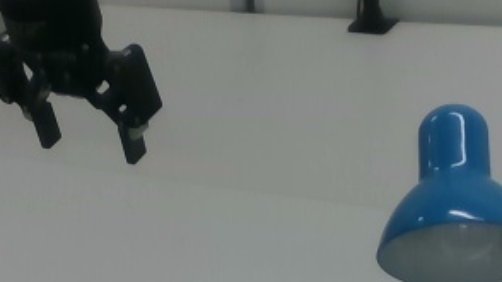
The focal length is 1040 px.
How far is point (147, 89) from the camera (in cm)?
83.2
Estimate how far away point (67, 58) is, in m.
0.83
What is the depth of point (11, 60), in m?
0.87
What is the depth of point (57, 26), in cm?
78.7
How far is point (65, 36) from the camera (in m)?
0.79
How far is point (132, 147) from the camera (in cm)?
86.3
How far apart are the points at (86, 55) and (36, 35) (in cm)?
4.4
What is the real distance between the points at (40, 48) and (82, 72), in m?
0.04
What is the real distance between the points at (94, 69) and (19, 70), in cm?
10.0
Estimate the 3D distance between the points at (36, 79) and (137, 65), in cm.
9.4
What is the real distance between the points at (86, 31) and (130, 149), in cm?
10.8
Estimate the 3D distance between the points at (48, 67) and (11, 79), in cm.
5.6
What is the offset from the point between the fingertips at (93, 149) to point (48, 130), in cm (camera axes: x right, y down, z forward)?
-4.0, -1.7, 1.1
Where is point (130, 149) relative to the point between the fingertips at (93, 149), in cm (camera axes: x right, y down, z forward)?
3.6, 0.3, -3.8
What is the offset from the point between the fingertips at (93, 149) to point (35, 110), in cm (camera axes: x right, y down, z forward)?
-4.9, -3.3, -0.6
